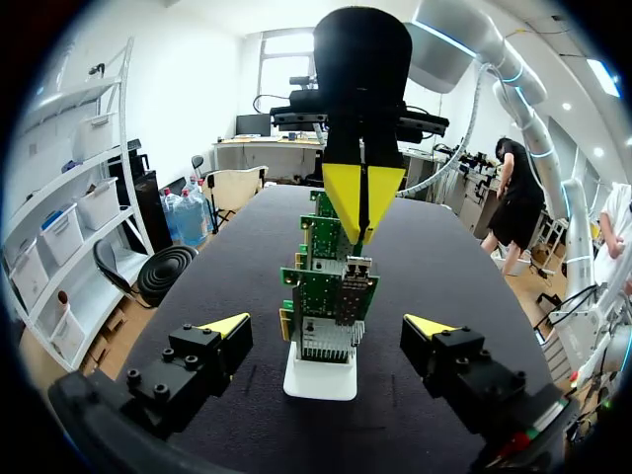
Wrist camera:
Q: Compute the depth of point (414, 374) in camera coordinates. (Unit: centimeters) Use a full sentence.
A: Along the camera's viewing axis, point (414, 374) is 20.2 cm out.
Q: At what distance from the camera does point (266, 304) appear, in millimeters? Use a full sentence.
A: From the viewpoint of this photo, point (266, 304) is 285 mm away.
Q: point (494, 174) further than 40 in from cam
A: Yes
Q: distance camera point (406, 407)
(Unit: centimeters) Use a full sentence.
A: In this image, the depth of point (406, 407) is roughly 16.5 cm.
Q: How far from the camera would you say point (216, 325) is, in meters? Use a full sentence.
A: The distance from the camera to point (216, 325) is 0.087 m.
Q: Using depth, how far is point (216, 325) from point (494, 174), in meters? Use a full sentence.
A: The distance separating point (216, 325) and point (494, 174) is roughly 2.504 m.
